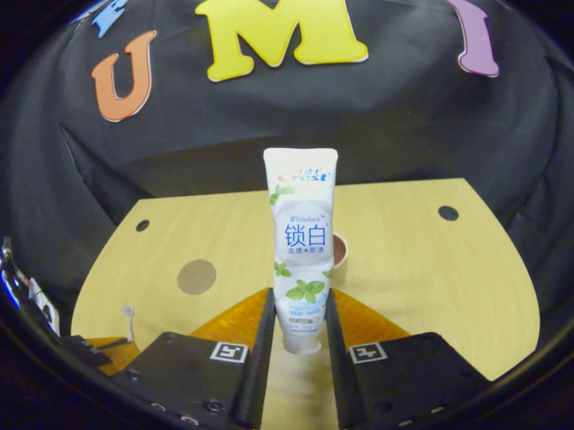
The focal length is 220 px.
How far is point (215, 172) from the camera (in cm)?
59.9
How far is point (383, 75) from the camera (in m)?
0.350
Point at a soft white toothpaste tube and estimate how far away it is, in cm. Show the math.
Location: (301, 235)
Edges: (275, 251), (333, 251)
Span in pixels = 333 - 275 = 58 px
Actual span ≈ 3.2 cm
Distance = focal length · actual span / span in pixels = 220 · 3.2 / 58 = 12.1 cm
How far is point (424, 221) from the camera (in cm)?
44.1
